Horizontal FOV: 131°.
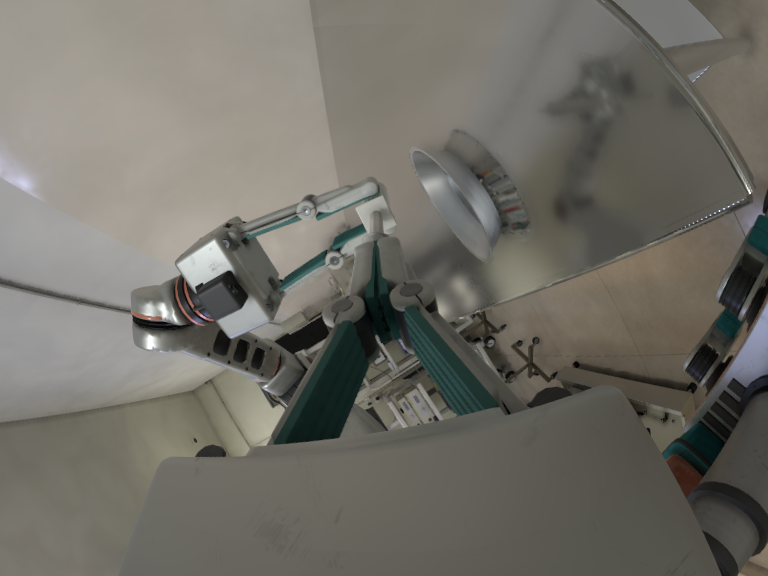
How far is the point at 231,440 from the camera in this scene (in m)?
3.368

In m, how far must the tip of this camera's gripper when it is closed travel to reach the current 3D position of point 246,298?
0.163

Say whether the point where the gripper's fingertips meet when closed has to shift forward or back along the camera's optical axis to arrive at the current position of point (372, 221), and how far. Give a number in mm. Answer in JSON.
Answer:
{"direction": "forward", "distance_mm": 60}

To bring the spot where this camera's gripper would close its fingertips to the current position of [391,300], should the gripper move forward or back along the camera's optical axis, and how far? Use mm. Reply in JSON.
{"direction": "back", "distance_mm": 49}

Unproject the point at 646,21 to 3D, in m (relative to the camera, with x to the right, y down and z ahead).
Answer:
(0.546, -0.554, 0.384)

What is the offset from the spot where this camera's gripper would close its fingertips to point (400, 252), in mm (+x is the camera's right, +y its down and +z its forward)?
(9, -9, -9)

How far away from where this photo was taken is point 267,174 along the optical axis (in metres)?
1.009

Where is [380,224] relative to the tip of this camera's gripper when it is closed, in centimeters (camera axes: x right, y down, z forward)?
(-0.1, -3.5, 5.4)

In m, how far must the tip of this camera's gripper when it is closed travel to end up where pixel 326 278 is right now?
2.509

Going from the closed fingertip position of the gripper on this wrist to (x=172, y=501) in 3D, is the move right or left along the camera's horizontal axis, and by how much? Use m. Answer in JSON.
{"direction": "left", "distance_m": 0.039}

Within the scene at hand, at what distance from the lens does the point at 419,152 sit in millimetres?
428

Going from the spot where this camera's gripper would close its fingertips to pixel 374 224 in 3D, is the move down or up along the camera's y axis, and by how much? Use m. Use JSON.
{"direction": "up", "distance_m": 0.034}

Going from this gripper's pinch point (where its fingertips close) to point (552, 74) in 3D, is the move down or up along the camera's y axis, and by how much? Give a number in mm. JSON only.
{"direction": "up", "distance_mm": 155}

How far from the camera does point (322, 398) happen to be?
0.313ft

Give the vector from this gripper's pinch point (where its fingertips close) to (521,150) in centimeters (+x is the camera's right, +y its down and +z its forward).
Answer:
(13.4, -12.5, 11.6)

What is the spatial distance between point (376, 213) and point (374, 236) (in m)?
0.059

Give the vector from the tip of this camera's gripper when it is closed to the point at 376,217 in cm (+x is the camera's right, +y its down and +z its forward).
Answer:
(-0.4, -4.2, 6.5)

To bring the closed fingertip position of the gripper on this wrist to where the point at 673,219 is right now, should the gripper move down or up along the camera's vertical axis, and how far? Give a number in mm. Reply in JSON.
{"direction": "up", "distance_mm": 40}

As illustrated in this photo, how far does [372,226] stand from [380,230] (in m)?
0.010
